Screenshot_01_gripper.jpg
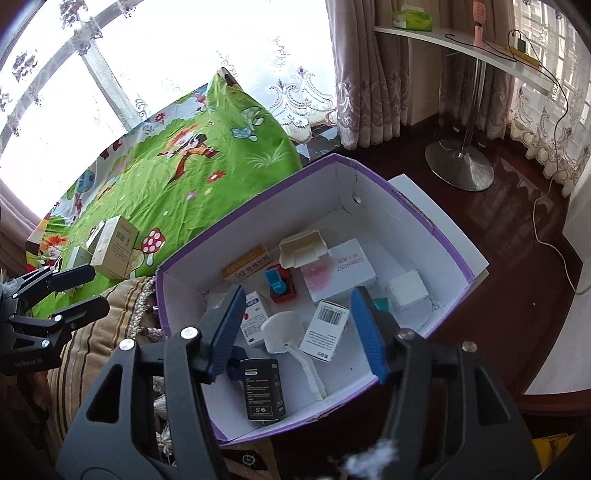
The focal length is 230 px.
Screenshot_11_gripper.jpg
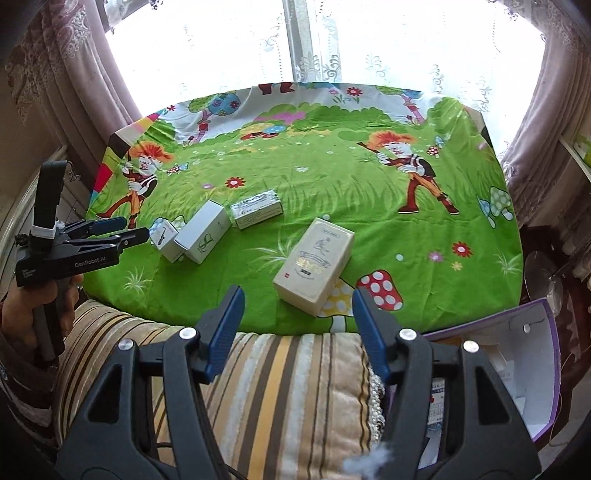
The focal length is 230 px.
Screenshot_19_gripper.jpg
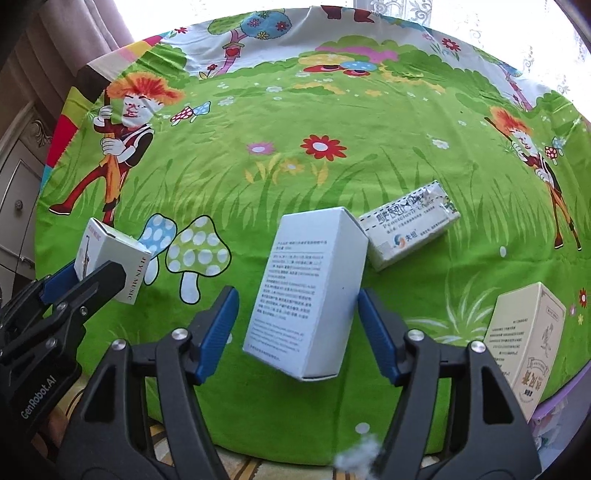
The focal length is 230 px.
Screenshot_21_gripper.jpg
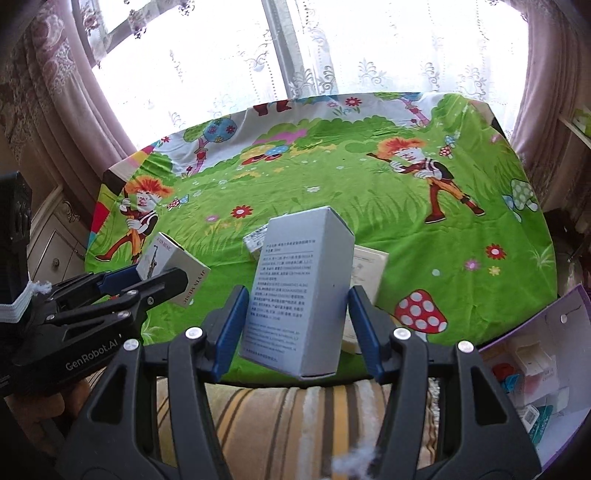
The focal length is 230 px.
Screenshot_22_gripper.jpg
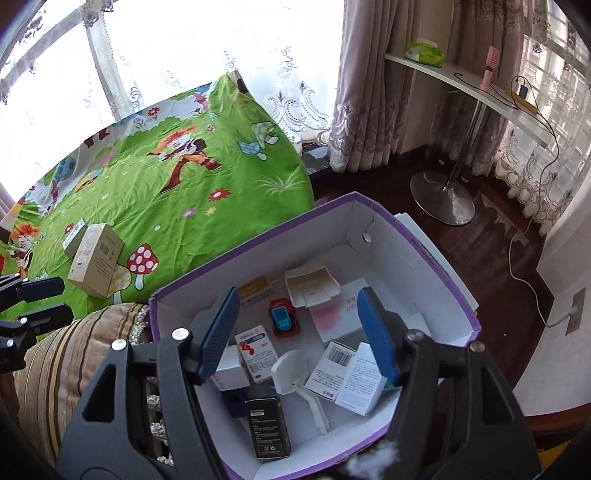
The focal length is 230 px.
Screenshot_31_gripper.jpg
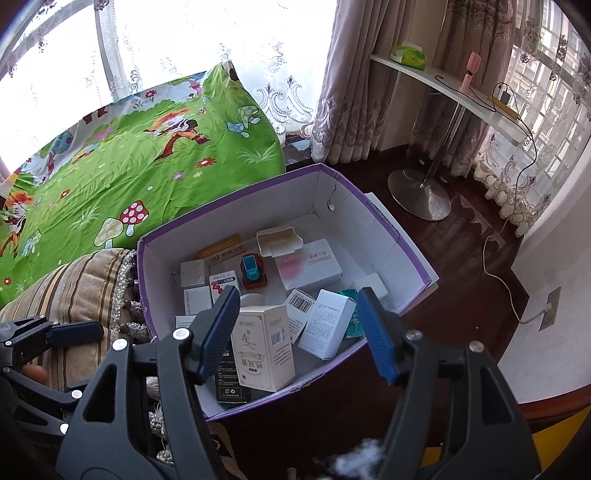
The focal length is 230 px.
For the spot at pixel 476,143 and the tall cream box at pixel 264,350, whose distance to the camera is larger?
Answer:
The spot at pixel 476,143.
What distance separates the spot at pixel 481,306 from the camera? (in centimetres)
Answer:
About 82.1 cm.
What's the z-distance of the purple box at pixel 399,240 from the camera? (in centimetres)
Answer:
About 27.2 cm.
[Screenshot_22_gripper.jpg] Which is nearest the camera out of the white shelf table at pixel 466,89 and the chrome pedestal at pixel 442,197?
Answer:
The white shelf table.
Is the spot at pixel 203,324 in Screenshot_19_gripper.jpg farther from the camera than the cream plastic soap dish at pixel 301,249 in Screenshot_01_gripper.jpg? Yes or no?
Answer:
No.
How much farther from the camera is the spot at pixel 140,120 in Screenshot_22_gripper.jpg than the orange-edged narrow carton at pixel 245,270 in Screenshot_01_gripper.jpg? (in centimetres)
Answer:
17.8 cm.
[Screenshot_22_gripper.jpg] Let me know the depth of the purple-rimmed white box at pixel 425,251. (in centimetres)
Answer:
About 23.3 cm.
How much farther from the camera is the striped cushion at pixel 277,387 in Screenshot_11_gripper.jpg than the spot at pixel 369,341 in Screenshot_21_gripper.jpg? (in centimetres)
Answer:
7.2 cm.
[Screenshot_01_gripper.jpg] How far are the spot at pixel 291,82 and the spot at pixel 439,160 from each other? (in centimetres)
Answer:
About 85.0 cm.
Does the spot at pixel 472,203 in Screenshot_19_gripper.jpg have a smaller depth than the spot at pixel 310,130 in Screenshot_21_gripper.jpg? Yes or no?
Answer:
Yes.
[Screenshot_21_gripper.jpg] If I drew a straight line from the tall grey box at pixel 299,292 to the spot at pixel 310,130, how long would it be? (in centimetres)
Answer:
About 51.3 cm.
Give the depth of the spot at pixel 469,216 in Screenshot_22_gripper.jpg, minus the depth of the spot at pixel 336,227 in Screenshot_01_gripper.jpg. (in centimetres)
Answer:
64.5 cm.
